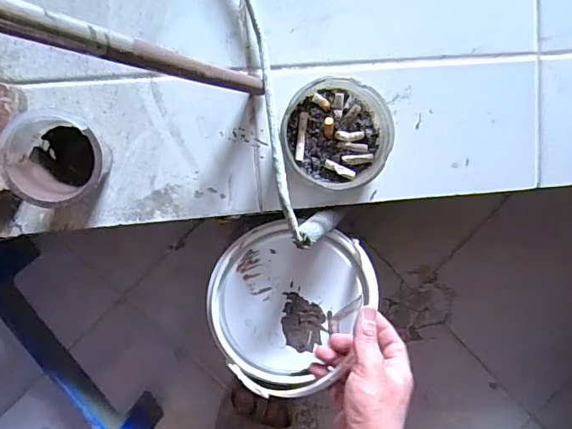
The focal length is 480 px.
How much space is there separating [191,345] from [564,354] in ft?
1.99

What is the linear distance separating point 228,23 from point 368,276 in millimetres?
295

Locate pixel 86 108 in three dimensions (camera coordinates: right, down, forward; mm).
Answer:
(-191, -101, 466)

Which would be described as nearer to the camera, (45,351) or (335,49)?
(335,49)

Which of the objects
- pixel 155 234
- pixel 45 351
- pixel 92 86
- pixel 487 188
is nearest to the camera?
pixel 92 86

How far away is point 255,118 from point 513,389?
62.3cm

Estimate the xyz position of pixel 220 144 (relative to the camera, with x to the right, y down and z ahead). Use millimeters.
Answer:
(-65, -70, 480)

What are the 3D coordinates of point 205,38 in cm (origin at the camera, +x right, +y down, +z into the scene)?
(-7.8, -17.2, 46.9)

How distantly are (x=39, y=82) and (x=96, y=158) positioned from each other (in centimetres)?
15.3

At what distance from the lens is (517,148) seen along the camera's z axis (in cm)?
51.6

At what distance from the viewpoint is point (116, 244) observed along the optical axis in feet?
2.27

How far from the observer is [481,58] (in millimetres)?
505

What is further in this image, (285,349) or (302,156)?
(285,349)

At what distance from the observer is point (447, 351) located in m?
0.76

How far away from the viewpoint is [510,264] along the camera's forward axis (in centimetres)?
75.8

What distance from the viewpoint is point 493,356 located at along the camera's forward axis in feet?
2.50

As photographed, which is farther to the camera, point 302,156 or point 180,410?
point 180,410

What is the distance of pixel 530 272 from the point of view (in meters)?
0.76

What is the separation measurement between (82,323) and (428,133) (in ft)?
1.76

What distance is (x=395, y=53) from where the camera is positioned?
0.49 m

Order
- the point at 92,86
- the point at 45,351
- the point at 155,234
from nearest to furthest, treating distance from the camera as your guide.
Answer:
the point at 92,86
the point at 45,351
the point at 155,234

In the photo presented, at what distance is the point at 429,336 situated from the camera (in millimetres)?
744

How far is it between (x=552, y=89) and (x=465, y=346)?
0.42 metres
